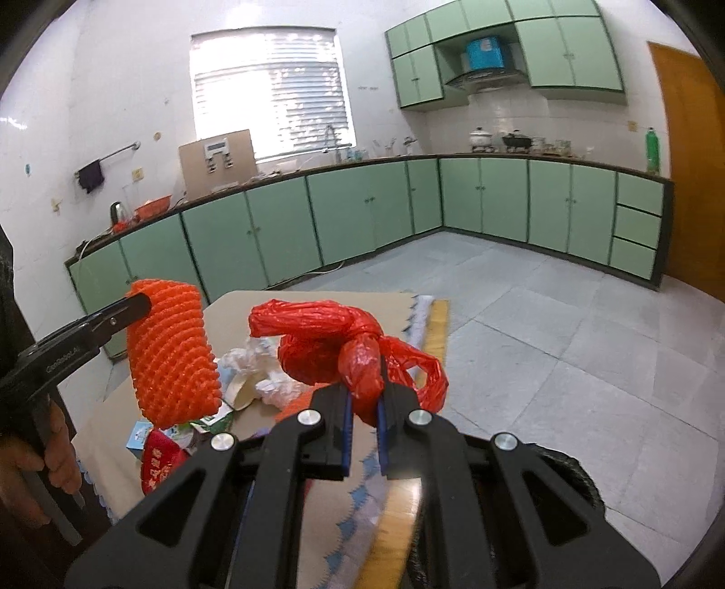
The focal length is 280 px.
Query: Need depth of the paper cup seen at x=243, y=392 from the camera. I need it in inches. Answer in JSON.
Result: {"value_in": 12.3}
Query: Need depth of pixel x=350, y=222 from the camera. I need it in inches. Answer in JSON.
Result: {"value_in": 80.3}
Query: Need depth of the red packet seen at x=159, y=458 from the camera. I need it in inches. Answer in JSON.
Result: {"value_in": 7.9}
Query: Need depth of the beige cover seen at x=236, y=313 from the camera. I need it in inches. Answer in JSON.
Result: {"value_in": 22.7}
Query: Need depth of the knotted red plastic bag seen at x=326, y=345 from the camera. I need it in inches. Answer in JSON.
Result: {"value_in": 5.1}
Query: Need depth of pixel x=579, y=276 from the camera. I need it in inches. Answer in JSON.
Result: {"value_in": 57.1}
